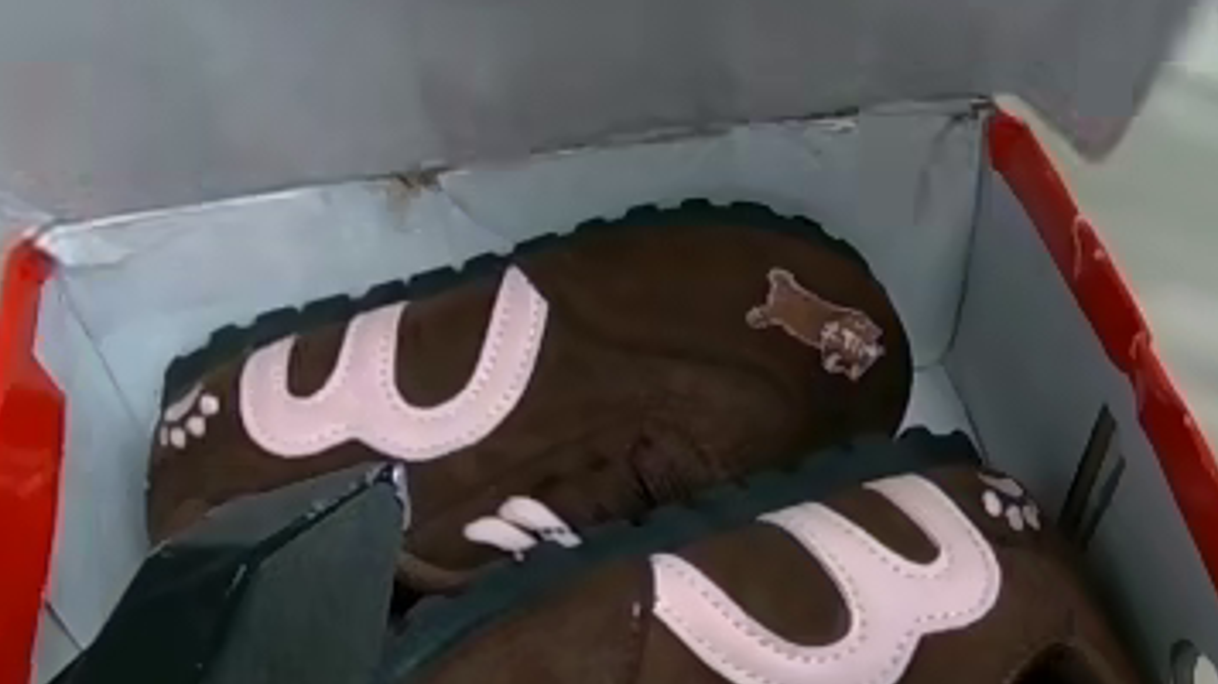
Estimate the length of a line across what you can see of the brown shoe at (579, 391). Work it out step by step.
Actual size: about 14.8 cm
Edge pixels: (148, 514), (892, 302)
Size in the image = sqrt((892 - 148)^2 + (514 - 302)^2) = 774 px
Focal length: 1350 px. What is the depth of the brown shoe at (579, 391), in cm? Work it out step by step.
Distance from the camera = focal length * actual size / size in the image = 1350 * 14.8 / 774 = 25.8 cm
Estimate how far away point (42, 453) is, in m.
0.228
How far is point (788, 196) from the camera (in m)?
0.276
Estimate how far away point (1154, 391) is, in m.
0.228
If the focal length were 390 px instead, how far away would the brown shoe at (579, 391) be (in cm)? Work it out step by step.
Distance from the camera = focal length * actual size / size in the image = 390 * 14.8 / 774 = 7.5 cm
